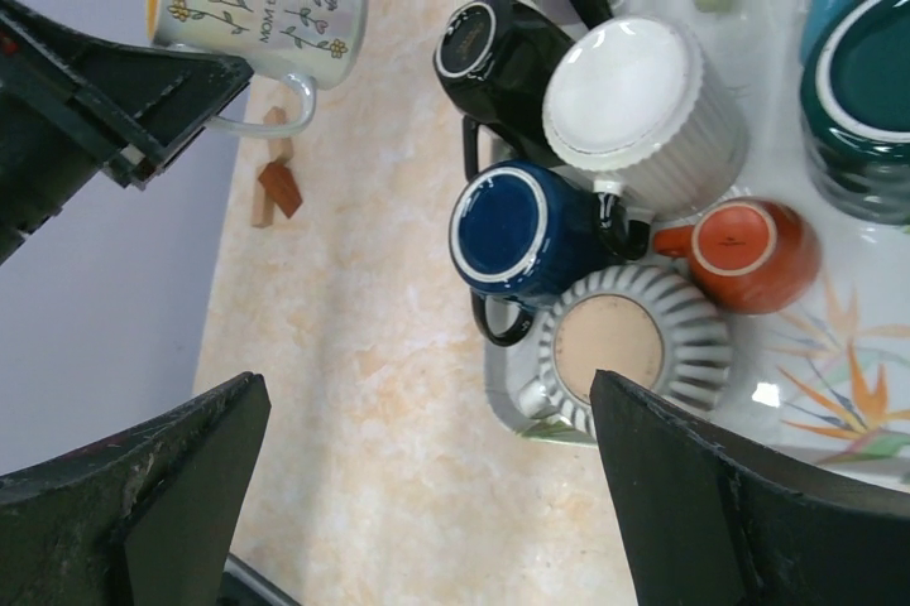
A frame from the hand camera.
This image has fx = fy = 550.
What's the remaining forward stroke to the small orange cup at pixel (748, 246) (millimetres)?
About 113 millimetres.
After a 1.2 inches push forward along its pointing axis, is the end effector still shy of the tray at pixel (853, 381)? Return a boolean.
True
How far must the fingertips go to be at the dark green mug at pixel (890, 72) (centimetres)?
About 22.3 centimetres.
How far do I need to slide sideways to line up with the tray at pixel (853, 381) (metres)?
Right: 0.214 metres.
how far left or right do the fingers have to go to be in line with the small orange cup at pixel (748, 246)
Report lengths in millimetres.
Right: 154 millimetres.
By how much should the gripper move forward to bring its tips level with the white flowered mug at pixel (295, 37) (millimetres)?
About 253 millimetres.
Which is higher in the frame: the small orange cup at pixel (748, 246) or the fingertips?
The small orange cup at pixel (748, 246).
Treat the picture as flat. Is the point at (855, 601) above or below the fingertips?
Below.
